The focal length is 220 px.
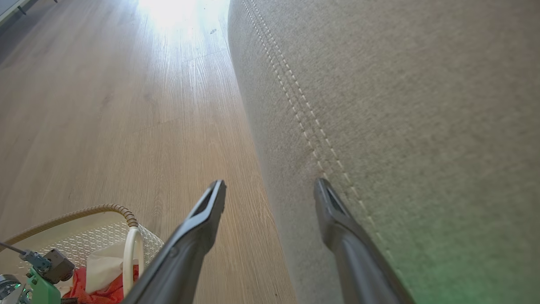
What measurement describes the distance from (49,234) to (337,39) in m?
0.45

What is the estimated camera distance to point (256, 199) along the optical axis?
0.46 meters

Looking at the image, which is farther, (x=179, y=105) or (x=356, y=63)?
(x=179, y=105)

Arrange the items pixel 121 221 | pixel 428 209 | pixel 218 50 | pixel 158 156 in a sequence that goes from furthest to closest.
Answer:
pixel 218 50 > pixel 158 156 > pixel 121 221 > pixel 428 209

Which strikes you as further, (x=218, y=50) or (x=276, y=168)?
(x=218, y=50)

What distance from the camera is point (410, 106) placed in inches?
3.46

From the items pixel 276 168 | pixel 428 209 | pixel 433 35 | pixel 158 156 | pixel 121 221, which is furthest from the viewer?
pixel 158 156

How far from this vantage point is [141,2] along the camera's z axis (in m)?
1.24

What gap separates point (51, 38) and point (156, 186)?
4.677ft

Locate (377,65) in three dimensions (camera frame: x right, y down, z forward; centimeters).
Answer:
(5.2, -4.2, 10.5)

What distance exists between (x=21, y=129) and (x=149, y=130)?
0.56m

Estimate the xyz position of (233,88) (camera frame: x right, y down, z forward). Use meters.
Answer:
(-0.112, -0.196, 0.667)

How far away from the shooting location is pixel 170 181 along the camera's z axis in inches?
20.10

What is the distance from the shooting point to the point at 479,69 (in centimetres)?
8.1

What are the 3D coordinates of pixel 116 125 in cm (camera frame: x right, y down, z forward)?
(-46.9, -8.2, 65.3)

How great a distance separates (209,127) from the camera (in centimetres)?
59.0

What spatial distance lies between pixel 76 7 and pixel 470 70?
222.0 centimetres

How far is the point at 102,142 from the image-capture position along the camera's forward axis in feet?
2.03

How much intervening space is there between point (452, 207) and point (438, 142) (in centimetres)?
2.2

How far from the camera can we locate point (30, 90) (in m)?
0.88

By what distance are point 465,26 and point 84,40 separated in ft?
4.99

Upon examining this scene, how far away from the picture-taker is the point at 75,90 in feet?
2.65

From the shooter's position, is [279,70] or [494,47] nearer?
[494,47]
